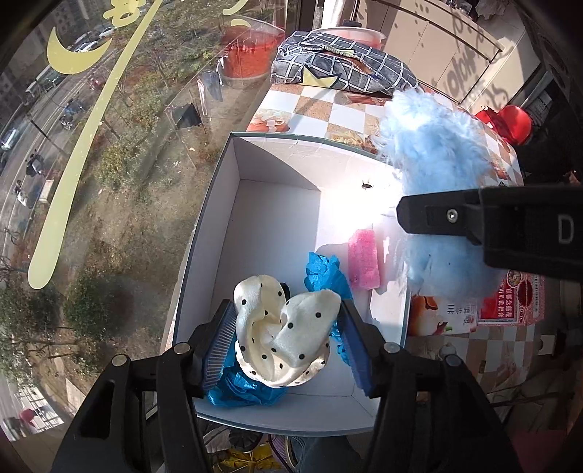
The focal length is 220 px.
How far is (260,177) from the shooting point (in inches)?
11.67

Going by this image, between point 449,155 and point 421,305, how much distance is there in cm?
18.3

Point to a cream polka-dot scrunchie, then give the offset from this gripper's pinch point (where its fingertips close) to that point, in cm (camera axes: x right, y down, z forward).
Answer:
[288,328], offset (0.1, 0.5, -2.2)

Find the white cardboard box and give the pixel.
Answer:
(233, 204)

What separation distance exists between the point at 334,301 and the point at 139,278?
52.59 inches

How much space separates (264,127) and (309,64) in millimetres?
169

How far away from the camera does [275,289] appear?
0.126 m

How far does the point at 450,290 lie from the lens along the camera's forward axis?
80 mm

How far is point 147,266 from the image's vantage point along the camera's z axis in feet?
3.689

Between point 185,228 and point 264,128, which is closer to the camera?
point 264,128

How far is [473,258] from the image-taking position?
0.072 metres

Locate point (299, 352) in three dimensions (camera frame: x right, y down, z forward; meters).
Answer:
(0.007, 0.052, 0.104)

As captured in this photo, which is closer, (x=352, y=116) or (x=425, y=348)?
(x=425, y=348)

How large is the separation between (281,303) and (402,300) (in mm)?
130

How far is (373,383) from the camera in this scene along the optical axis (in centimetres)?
6.3

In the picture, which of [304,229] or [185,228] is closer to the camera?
[304,229]

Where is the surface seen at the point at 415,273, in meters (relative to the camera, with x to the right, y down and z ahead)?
(0.067, 0.013, 0.102)

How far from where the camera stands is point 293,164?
264mm

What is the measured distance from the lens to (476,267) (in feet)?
0.232
